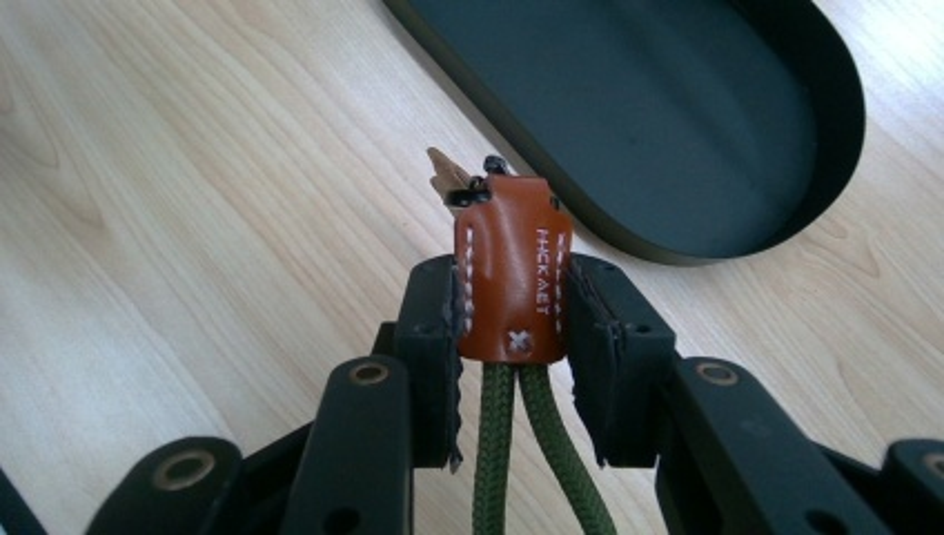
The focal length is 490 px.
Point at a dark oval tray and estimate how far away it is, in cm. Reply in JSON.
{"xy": [713, 239], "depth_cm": 24.6}
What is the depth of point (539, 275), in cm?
9.6
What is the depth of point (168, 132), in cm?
24.9
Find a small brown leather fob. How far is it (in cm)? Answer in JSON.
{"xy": [513, 273], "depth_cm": 9.6}
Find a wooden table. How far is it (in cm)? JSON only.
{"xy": [168, 224], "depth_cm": 24.2}
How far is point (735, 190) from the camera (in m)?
0.251
